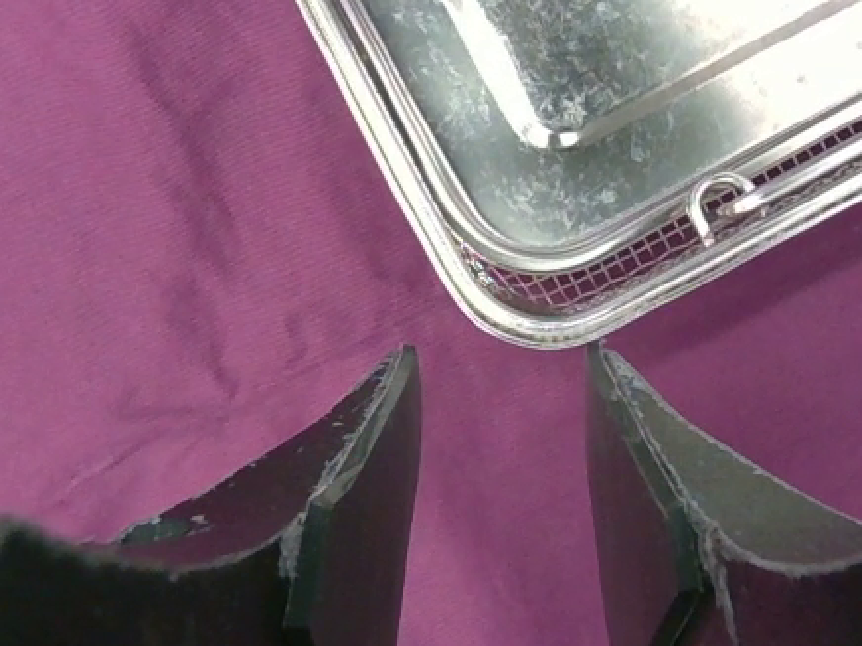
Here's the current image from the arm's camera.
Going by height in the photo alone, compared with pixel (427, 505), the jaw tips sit higher.
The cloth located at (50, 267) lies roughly 175 millimetres from the fingertips.
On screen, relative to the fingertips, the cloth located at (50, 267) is higher.
